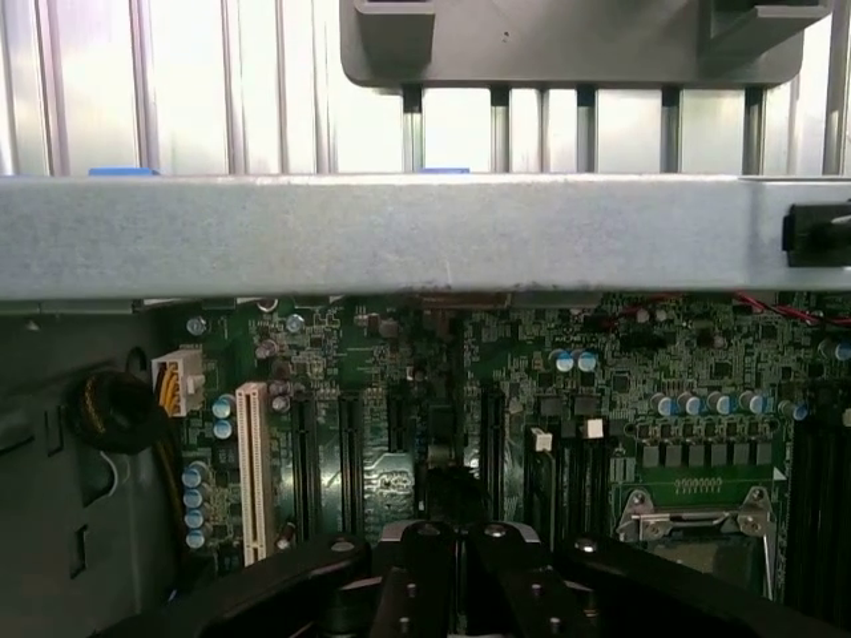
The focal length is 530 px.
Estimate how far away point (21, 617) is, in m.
0.14
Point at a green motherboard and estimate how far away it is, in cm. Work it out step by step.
Location: (630, 418)
Edge pixels: (184, 418), (790, 447)
Size in pixels = sqrt((790 - 184)^2 + (447 - 418)^2) = 607 px
True size ≈ 27.1 cm
Distance = focal length * true size / size in pixels = 530 * 27.1 / 607 = 23.7 cm
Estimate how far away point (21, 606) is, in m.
0.14
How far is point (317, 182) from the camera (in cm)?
7.0
